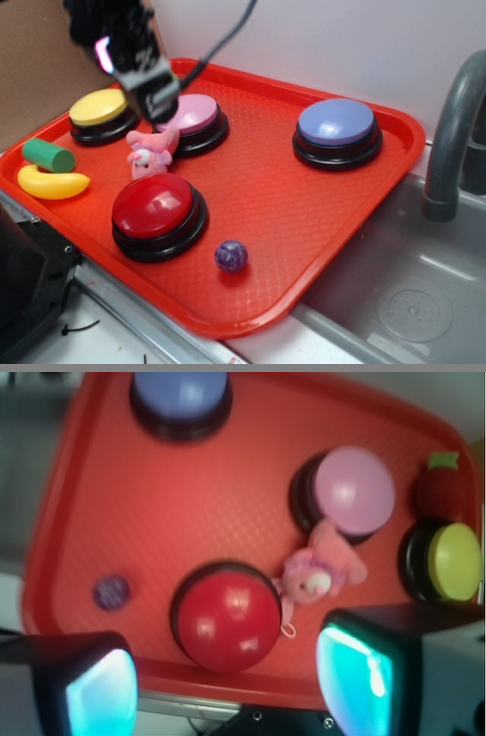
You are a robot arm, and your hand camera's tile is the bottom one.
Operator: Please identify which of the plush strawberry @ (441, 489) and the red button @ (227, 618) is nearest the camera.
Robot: the red button
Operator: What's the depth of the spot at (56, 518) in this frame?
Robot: approximately 7.0 in
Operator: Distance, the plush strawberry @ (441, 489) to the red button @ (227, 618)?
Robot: approximately 8.5 in
